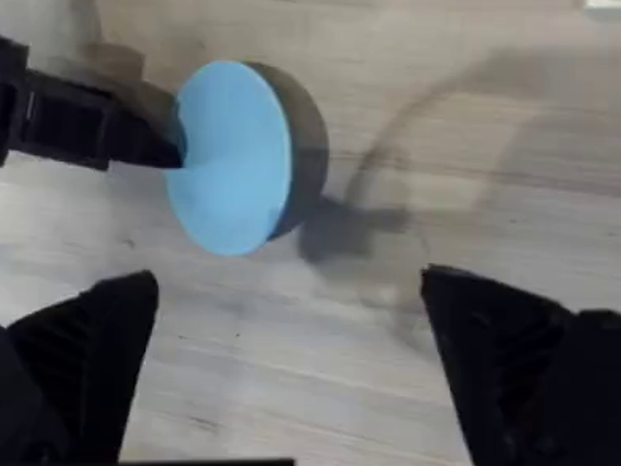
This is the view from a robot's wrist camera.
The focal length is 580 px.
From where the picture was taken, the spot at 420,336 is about thirty-seven centimetres away.
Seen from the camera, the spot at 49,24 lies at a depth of thirty-eight centimetres.
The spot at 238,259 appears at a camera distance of thirty-eight centimetres.
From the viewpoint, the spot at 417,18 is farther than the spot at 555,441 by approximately twenty-two centimetres.
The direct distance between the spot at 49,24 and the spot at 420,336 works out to thirty-two centimetres.
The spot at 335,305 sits thirty-seven centimetres from the camera.
